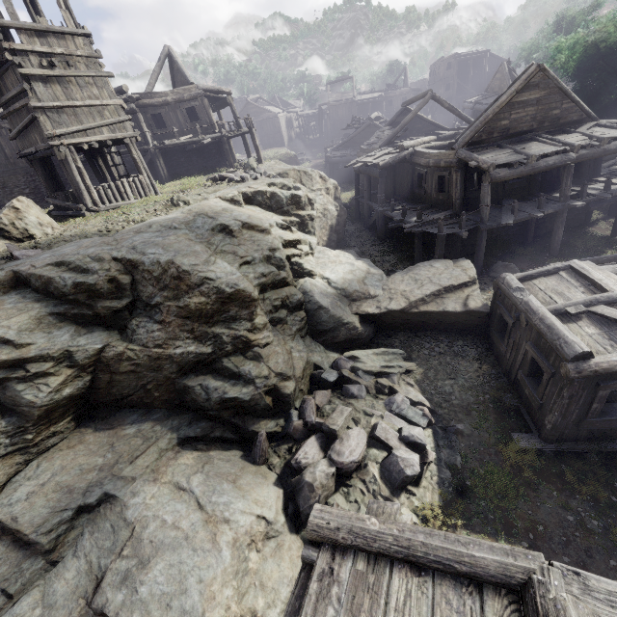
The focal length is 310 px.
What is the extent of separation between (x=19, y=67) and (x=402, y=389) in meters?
18.1

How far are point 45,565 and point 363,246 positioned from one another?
20.2 meters

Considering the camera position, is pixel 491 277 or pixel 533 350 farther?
pixel 491 277

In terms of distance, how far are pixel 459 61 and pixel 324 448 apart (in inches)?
2509

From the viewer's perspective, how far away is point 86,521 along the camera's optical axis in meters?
7.06

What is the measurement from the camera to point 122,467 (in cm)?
774

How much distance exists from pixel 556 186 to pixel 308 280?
16.3m

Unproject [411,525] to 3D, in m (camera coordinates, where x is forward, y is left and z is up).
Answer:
(3.49, -1.16, -2.46)

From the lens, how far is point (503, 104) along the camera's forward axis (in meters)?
15.4

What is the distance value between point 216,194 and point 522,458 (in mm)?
15178

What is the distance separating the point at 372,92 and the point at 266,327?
6090 centimetres

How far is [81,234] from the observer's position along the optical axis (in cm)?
1043

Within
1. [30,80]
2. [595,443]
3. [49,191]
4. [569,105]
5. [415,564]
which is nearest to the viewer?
[415,564]

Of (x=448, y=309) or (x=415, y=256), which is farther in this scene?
(x=415, y=256)

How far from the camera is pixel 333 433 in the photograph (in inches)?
333

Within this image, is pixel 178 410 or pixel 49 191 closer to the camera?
pixel 178 410

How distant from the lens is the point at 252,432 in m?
8.99

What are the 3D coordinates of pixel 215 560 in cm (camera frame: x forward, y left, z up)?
(609, 184, -498)

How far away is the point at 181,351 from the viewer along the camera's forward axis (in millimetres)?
8422

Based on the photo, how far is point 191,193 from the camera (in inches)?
593

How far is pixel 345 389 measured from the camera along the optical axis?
33.2 feet

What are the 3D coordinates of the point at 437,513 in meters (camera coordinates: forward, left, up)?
(7.54, -3.15, -5.01)

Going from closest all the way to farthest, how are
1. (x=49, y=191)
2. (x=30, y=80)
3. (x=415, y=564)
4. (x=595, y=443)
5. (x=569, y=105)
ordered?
(x=415, y=564)
(x=595, y=443)
(x=30, y=80)
(x=49, y=191)
(x=569, y=105)
